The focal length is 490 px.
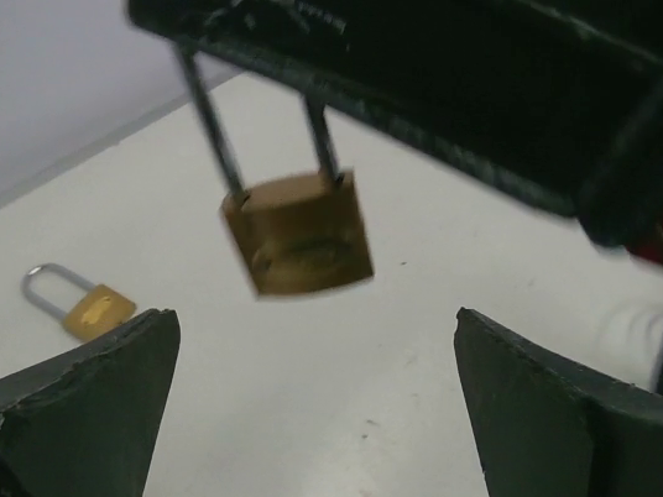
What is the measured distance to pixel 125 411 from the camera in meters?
0.11

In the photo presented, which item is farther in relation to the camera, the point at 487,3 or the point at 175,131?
the point at 175,131

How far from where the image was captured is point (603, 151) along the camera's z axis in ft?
0.25

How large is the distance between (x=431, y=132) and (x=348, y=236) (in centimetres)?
3.7

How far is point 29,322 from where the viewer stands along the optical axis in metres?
0.46

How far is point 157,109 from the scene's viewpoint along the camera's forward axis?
0.68 m

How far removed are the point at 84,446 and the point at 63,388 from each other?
0.049 ft

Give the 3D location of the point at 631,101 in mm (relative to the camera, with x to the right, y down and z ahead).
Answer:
(44, -21, 72)

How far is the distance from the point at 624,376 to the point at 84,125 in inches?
28.49

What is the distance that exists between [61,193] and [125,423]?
541mm

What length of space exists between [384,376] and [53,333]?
0.33 meters

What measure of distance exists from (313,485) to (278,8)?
1.419ft

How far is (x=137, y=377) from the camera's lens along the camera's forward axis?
114mm

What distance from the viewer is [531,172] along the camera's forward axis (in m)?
0.08

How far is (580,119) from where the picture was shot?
0.07m

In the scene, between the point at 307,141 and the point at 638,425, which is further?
the point at 307,141

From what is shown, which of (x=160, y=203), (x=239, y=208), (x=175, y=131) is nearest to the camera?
(x=239, y=208)

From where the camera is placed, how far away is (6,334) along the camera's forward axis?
0.45 meters

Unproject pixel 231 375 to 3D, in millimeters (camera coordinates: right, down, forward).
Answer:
(-99, 125, 474)

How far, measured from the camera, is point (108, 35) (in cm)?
56.2

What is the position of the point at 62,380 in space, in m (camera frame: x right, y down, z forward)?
(-0.049, 0.024, 0.085)

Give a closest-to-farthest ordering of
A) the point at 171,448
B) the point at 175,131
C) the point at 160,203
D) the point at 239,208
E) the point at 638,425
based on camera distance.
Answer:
the point at 638,425 → the point at 239,208 → the point at 171,448 → the point at 160,203 → the point at 175,131

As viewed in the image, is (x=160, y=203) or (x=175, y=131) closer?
(x=160, y=203)
